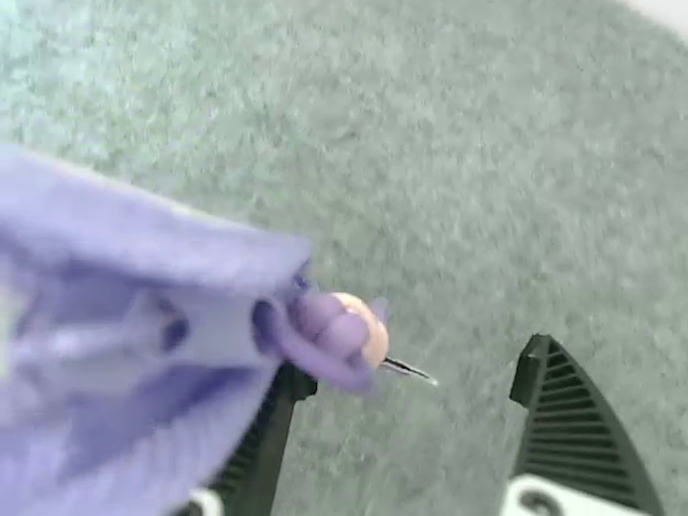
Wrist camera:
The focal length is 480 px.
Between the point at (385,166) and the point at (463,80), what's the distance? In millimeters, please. Approx. 78 mm
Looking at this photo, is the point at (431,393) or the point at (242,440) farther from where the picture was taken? The point at (431,393)
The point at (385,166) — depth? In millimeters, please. Approx. 265 mm
